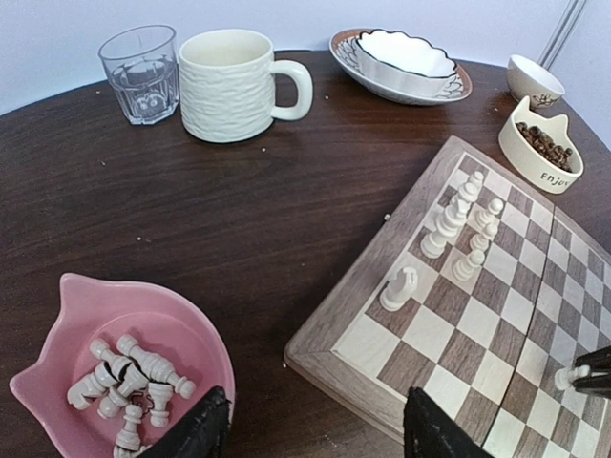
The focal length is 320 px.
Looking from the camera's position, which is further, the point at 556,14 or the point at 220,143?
the point at 556,14

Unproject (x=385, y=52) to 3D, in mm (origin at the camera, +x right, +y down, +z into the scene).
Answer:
(102, -269, 403)

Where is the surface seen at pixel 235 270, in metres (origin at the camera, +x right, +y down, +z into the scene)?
(-0.059, 0.024, 0.233)

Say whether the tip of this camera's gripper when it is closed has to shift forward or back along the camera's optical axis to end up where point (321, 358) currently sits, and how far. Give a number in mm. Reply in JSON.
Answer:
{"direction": "forward", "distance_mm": 90}

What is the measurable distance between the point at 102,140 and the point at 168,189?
124mm

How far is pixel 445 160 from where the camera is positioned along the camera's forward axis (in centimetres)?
29.5

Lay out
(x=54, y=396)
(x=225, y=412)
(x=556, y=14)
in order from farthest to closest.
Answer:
(x=556, y=14) → (x=54, y=396) → (x=225, y=412)

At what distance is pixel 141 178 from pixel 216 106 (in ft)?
0.317

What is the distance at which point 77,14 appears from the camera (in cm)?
27.8

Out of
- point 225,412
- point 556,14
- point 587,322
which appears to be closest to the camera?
point 225,412

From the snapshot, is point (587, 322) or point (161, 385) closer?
point (161, 385)

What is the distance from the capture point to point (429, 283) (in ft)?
0.718

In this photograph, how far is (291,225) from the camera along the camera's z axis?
0.261m

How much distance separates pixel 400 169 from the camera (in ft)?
1.027

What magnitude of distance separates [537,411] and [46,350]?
33.2 centimetres

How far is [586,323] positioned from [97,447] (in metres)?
0.395

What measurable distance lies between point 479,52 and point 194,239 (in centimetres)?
66.6

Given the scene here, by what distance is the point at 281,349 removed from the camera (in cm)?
20.7

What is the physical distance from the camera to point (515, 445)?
15.8 cm

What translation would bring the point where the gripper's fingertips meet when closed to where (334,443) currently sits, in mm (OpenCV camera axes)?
(12, 78, 84)

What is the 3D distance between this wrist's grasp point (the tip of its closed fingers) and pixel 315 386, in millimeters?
112

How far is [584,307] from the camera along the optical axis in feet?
0.731

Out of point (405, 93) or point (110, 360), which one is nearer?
point (110, 360)

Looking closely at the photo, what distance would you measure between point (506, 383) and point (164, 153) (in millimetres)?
356

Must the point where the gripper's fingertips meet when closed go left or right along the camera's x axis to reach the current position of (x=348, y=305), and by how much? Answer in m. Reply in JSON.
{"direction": "right", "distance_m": 0.021}

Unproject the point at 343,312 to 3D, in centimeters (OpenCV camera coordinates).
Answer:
(1.8, 4.7, 20.0)

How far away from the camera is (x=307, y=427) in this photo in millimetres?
181
